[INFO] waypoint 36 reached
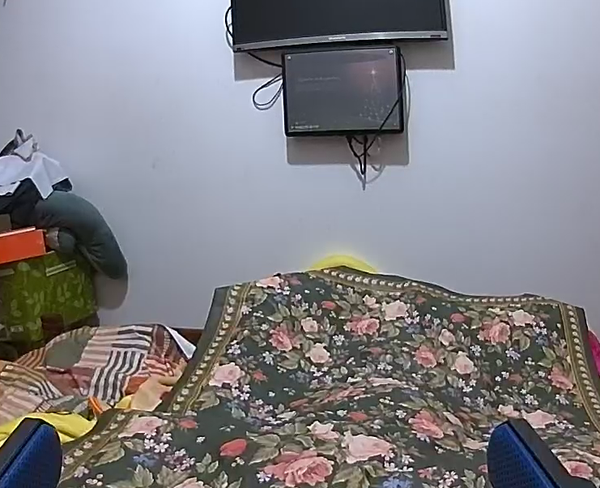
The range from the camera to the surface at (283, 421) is 0.55 m.
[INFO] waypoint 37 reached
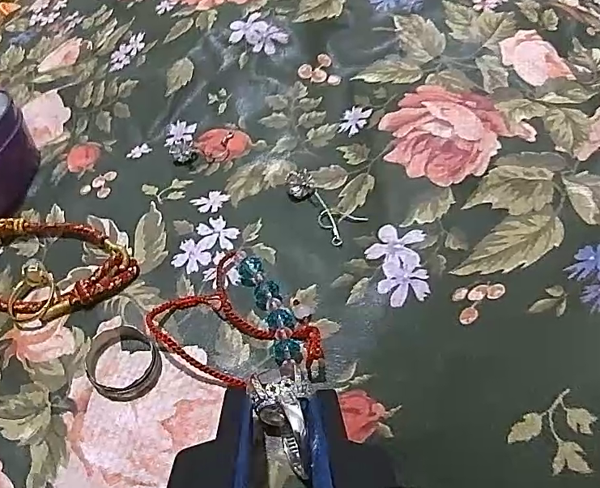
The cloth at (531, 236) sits 0.13 m from the camera.
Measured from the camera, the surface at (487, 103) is 0.18 m away.
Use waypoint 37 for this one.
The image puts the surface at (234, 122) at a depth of 0.21 m.
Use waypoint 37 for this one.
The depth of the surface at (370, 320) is 0.14 m.
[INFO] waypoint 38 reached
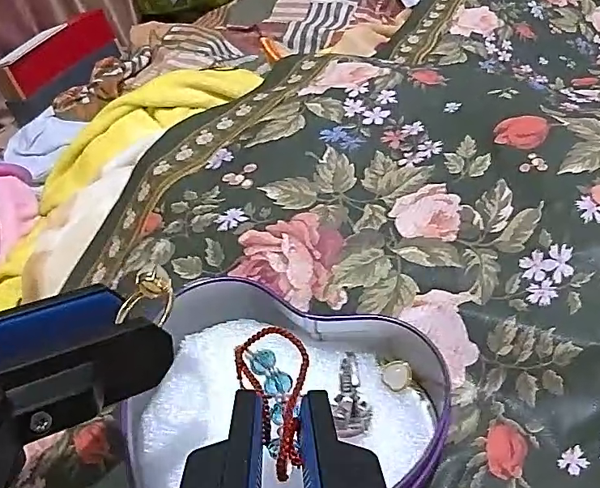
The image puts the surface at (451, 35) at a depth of 0.46 m.
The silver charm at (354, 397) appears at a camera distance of 0.14 m.
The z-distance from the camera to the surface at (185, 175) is 0.28 m.
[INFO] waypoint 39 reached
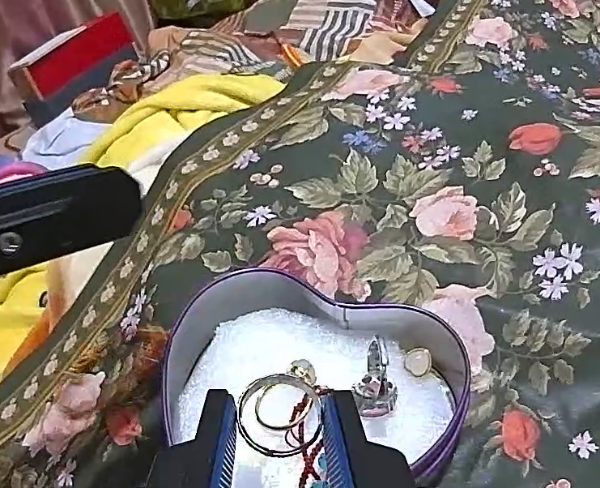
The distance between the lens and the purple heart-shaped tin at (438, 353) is 0.16 m.
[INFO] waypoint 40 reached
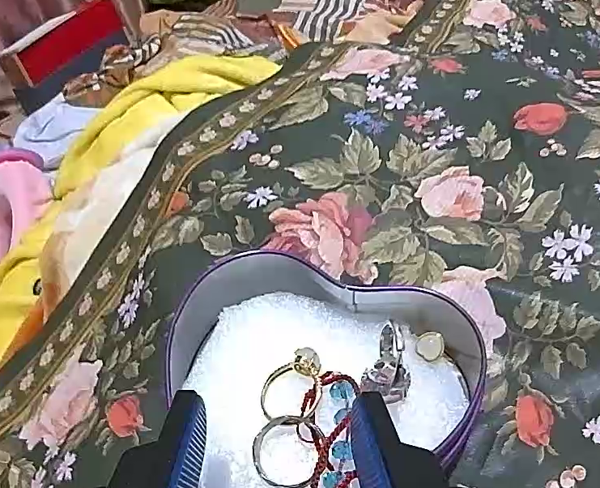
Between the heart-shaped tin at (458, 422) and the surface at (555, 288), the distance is 0.08 m.
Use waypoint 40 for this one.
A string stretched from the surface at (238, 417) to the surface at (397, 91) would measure 0.22 m.
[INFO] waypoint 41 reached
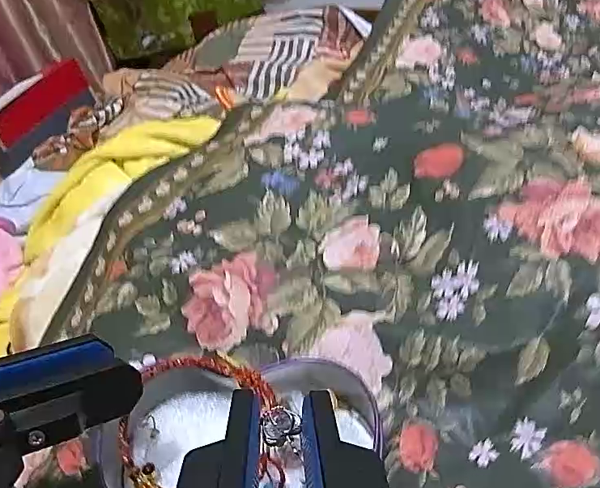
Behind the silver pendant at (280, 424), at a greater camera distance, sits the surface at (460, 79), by 0.34 m.
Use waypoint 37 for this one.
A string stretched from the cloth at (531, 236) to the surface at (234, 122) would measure 0.13 m.
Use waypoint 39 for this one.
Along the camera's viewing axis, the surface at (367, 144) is 0.28 m out.
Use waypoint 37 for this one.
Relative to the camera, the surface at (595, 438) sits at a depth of 0.08 m.
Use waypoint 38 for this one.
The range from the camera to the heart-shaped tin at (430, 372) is 0.14 m.
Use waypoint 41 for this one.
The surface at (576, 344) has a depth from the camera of 0.18 m.
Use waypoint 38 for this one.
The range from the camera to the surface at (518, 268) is 0.19 m.
